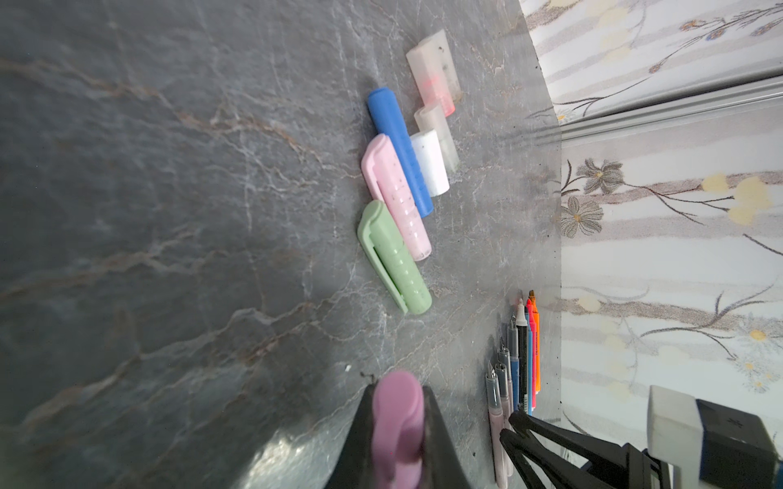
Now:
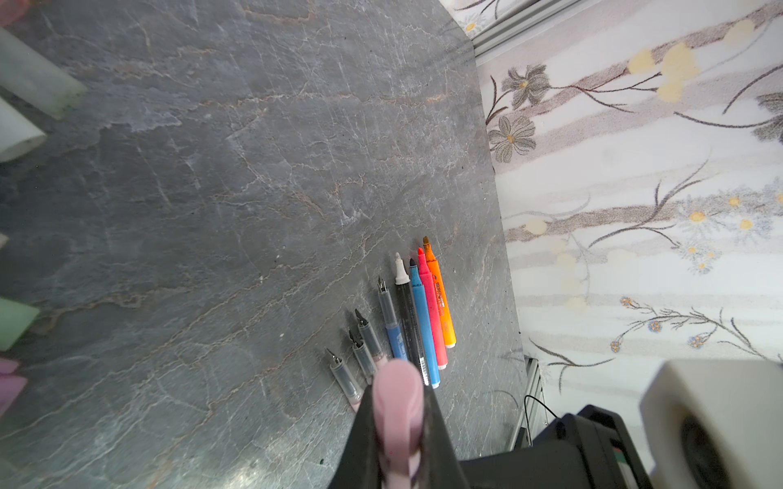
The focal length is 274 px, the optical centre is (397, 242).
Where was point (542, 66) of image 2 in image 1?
[619, 164]
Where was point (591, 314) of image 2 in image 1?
[633, 404]
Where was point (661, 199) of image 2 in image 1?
[721, 309]
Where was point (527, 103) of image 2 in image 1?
[599, 191]
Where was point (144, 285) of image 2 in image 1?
[439, 282]
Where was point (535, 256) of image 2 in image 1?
[583, 332]
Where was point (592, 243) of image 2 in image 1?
[645, 333]
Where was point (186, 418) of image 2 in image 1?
[439, 380]
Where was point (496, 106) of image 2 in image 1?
[567, 187]
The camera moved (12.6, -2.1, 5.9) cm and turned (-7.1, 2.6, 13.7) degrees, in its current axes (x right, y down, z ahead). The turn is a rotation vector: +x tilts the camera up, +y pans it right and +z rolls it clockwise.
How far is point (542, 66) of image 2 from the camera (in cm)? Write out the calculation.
In image 1: (619, 164)
Lens distortion: small, but non-square pixels can throw off triangulation
Estimated depth ≈ 58.2 cm
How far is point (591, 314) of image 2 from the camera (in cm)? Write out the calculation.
In image 1: (633, 404)
Lens distortion: small, but non-square pixels can throw off triangulation
Estimated depth ≈ 60.7 cm
